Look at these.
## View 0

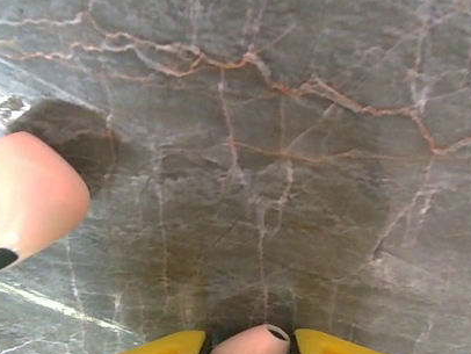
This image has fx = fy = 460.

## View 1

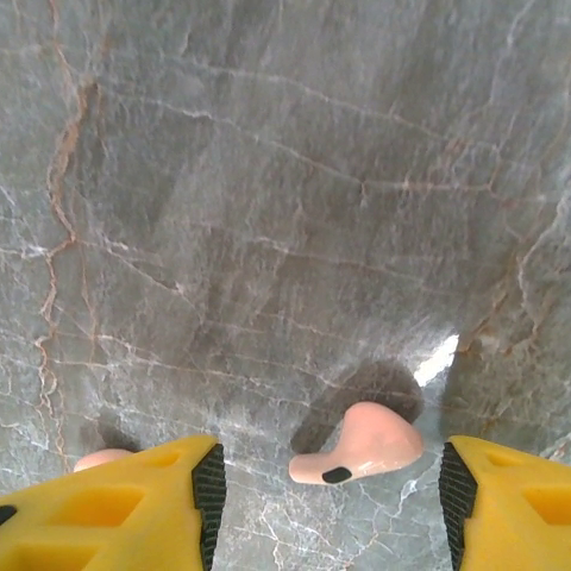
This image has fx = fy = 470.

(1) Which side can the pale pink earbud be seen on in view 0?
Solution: left
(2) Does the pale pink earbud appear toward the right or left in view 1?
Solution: right
